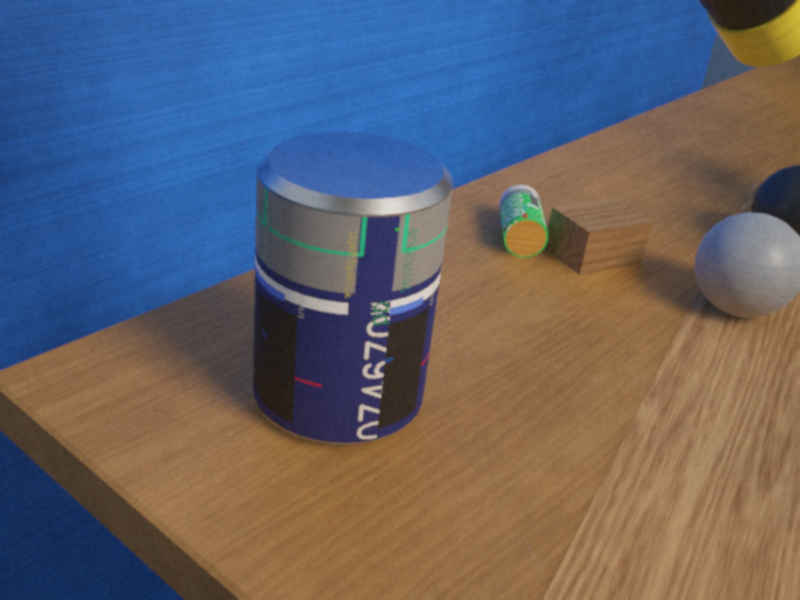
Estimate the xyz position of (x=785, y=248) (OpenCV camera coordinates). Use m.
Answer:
(0.198, -0.026, 0.444)

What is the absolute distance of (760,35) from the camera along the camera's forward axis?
24.7 centimetres

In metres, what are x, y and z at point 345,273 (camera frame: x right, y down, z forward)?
(-0.019, -0.009, 0.307)

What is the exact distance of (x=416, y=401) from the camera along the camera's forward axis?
1.185 ft

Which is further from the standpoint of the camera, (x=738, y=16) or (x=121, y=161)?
(x=121, y=161)

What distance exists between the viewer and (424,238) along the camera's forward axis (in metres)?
0.31

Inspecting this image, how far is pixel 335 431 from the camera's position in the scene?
0.34m

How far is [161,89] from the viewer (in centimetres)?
52.4

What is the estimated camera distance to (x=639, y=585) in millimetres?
304

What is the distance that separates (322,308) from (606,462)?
13.9 cm

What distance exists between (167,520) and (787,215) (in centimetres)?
40.5

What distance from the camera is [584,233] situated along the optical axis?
493 millimetres

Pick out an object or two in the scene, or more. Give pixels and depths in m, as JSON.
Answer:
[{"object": "ball", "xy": [749, 265], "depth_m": 0.444}, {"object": "can", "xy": [346, 283], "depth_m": 0.310}]

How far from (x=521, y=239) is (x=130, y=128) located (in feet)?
0.80

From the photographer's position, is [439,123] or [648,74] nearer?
[439,123]

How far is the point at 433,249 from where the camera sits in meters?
0.32

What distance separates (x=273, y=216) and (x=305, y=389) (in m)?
0.07

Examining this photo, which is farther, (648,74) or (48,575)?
(648,74)
